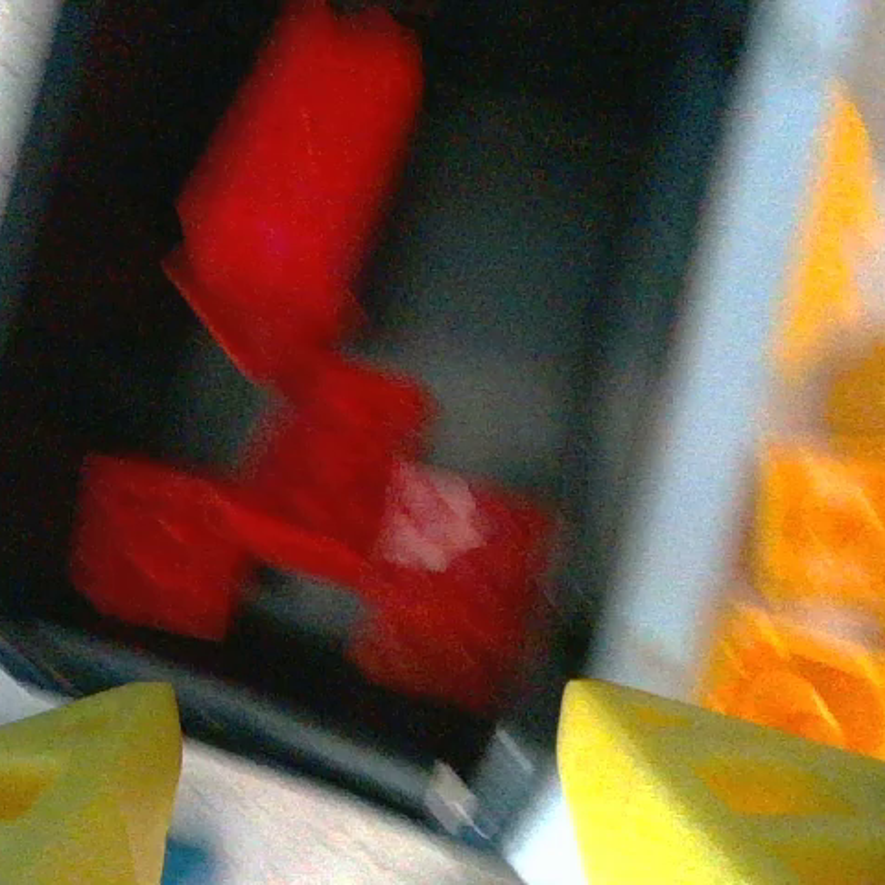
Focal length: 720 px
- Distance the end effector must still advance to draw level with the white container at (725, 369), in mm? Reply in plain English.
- Only counting the approach direction, the white container at (725, 369) is forward of the fingertip plane by 25 mm.
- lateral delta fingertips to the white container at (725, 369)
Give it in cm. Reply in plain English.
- Lining my fingers up with the white container at (725, 369) takes a sideways move of 4.9 cm to the right.
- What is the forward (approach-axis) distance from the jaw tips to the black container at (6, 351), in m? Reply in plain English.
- Ignoring sideways offset, the black container at (6, 351) is ahead of the fingertips along the tool axis by 0.057 m.
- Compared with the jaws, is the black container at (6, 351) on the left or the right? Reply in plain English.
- In this image, the black container at (6, 351) sits on the gripper's left.
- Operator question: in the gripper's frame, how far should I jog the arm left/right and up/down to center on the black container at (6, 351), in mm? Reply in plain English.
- The in-plane displacement from the gripper axis to the black container at (6, 351) amounts to 66 mm to the left and 30 mm up.
